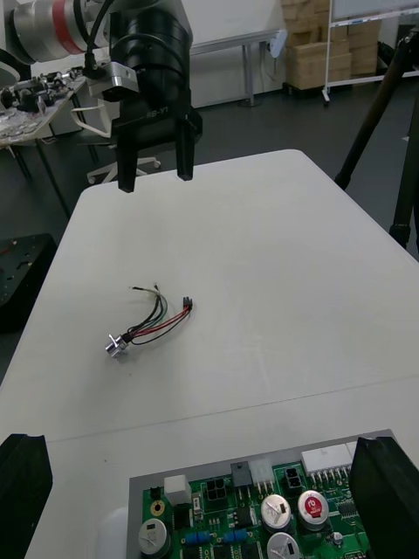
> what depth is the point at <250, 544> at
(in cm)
20.5 centimeters
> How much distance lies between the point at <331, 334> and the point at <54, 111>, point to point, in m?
2.892 meters
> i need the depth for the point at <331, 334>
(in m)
0.506 meters
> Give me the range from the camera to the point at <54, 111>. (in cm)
264.6 centimeters
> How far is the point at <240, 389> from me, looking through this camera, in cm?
45.5 centimeters
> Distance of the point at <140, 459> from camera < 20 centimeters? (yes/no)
No
